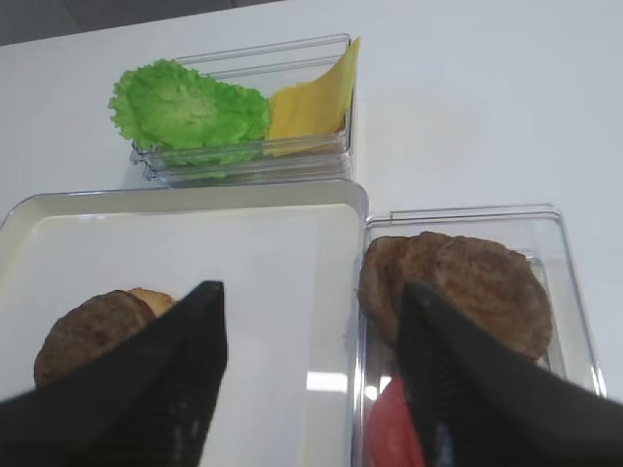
distance camera the ruffled green lettuce leaf at 190,109
[A] 182.7 cm [B] 46.5 cm [C] 73.4 cm [D] 115.8 cm
[B] 46.5 cm
I'd like to know which is nearer the camera: point 284,360 or the yellow cheese slices at 316,102.
[A] point 284,360 [B] the yellow cheese slices at 316,102
[A] point 284,360
How far do you reckon point 284,360 is from the ruffled green lettuce leaf at 190,109?
[A] 26.0 cm [B] 14.7 cm [C] 45.9 cm
[A] 26.0 cm
